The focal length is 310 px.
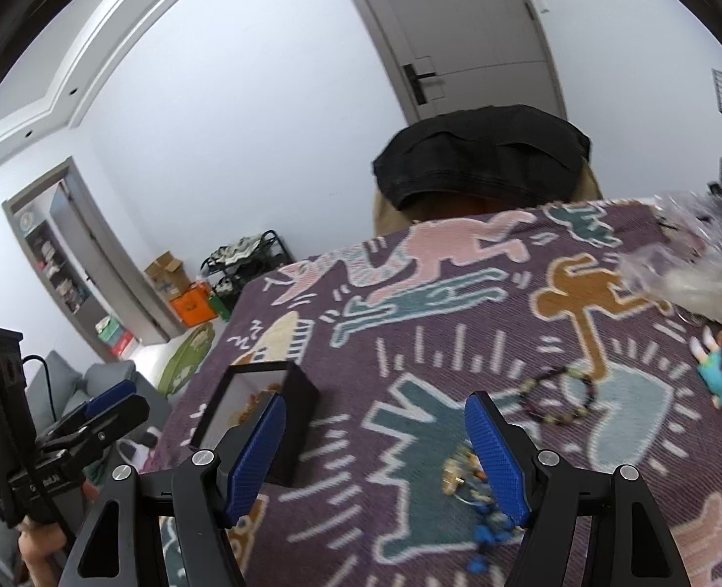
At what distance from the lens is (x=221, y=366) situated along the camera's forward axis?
44.2 centimetres

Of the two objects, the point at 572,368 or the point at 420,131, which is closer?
the point at 572,368

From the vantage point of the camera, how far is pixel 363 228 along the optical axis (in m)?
1.876

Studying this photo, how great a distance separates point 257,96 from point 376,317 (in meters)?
1.680

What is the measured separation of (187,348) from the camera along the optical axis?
2245 millimetres

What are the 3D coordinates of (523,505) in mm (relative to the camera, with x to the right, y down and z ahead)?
(40, 52, 54)

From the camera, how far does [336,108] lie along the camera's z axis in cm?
143.9

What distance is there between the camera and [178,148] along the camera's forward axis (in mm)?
1653

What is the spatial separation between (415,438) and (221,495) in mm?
212

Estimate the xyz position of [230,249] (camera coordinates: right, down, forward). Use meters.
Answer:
(-0.868, -0.301, 1.902)

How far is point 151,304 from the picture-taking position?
2327mm

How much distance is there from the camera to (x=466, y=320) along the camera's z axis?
32.5cm

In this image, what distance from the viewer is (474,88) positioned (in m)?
1.232

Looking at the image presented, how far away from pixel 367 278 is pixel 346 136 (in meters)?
1.356

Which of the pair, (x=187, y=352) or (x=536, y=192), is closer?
(x=536, y=192)

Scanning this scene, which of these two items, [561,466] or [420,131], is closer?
[561,466]

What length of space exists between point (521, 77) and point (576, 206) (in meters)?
1.318
